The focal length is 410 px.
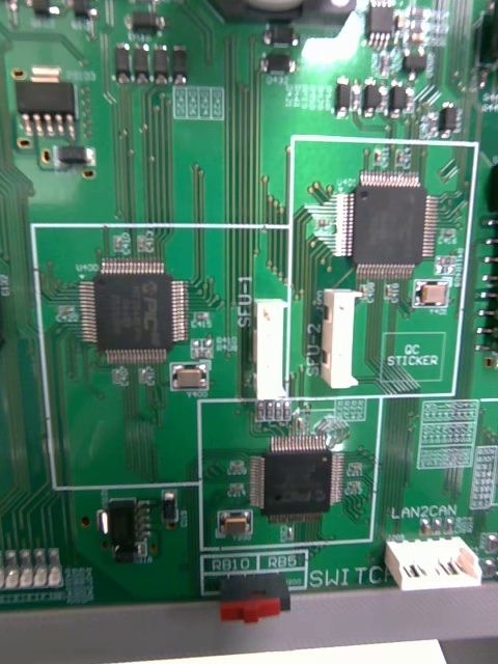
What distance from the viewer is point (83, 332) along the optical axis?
54 mm

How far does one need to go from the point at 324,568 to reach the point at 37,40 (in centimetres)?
8.2

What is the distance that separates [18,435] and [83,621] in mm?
31

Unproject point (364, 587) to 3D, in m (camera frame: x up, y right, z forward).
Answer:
(-0.041, 0.019, 0.065)

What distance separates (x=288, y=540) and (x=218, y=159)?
0.06 meters

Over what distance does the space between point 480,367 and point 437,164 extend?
0.097ft

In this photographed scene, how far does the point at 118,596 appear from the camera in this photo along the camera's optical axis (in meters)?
0.06

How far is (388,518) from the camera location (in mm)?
63

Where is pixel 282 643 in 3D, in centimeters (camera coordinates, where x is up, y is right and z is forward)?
(-5.0, 0.6, 6.5)

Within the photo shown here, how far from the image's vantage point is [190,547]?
61mm

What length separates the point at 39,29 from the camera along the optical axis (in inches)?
1.88

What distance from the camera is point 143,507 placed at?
59 millimetres

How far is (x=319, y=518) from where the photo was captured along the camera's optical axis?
0.06 m

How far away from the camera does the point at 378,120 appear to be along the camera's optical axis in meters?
0.05

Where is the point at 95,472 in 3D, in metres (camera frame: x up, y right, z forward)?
(-0.020, -0.021, 0.057)

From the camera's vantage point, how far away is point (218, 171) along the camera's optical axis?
5.2cm

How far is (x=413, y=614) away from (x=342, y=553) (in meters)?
0.02
